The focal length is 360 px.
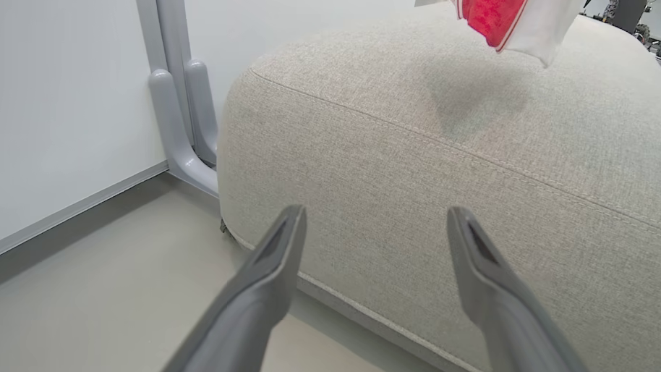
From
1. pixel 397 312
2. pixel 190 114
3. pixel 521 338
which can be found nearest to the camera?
pixel 521 338

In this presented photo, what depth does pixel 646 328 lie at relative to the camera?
0.765ft

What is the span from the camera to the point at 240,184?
0.410 m

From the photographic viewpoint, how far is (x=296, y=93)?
351 mm

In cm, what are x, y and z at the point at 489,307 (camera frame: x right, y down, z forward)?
(3.4, 2.6, 7.2)

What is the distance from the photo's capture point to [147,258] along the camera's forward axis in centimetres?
56.9

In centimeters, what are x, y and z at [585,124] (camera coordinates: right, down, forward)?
(22.5, -5.5, 29.0)

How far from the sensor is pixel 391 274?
1.109ft

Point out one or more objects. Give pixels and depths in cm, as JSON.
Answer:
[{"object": "grey post", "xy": [178, 93], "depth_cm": 62.1}, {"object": "seat", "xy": [482, 166], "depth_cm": 27.4}]

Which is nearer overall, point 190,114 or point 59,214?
point 59,214

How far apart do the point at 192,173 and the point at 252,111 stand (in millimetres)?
312

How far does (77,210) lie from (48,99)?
0.168 m

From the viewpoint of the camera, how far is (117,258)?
564 millimetres

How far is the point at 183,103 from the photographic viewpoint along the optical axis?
63.3 centimetres

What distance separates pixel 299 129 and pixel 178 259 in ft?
1.162

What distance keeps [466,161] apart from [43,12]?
1.629 ft

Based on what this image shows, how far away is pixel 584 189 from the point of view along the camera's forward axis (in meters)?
0.249

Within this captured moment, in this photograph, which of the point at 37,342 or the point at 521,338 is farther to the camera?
the point at 37,342
